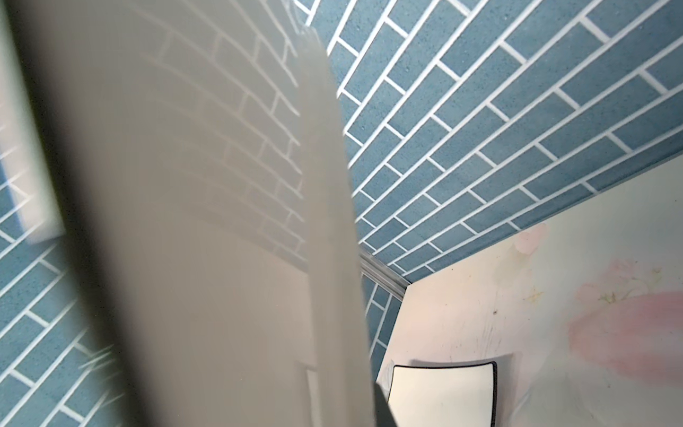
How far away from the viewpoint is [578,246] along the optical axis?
43.6 cm

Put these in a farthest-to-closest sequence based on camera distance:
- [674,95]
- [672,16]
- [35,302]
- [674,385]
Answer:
[35,302], [674,95], [672,16], [674,385]

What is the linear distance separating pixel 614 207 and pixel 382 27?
1.116 ft

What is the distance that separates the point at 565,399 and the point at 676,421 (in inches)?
3.55

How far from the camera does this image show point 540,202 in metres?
0.54

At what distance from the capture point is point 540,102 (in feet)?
1.42

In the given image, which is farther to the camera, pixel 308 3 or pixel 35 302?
pixel 35 302

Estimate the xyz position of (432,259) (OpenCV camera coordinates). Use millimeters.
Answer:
(186, 87, 740)

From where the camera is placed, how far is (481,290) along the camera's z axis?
21.92 inches

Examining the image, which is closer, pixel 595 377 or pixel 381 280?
pixel 595 377

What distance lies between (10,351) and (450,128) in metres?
0.70

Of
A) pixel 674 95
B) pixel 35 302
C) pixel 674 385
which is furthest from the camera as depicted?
pixel 35 302

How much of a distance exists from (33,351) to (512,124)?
73.8cm

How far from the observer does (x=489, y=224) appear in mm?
606

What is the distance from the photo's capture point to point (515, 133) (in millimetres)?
475

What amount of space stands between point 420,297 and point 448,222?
16.0 cm

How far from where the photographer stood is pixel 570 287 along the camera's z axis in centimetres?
41.4

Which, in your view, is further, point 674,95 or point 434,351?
point 434,351

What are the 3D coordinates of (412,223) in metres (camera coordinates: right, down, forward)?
(0.136, 0.018, 0.689)

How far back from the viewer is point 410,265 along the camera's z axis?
0.79 m

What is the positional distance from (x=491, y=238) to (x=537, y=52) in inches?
12.37

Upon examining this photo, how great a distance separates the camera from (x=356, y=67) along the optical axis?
19.79 inches

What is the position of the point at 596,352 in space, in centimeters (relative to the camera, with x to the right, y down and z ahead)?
(23.9, 12.1, 34.7)
